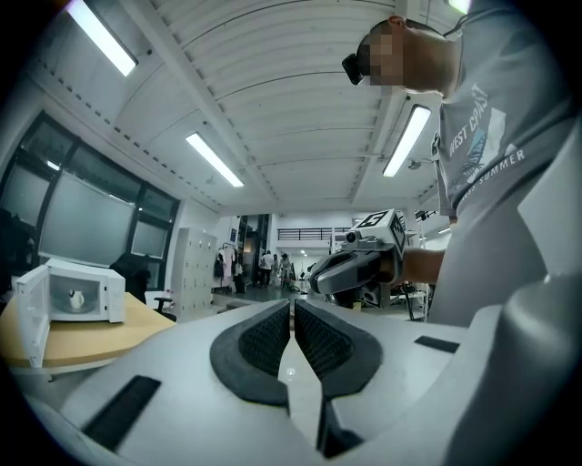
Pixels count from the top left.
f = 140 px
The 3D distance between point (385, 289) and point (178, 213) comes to 4.0 m.
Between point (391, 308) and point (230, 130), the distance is 4.7 m.
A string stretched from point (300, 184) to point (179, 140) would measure 2.4 m.
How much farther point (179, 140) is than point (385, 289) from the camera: 1.4 m.
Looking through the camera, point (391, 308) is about 2.6 m away.
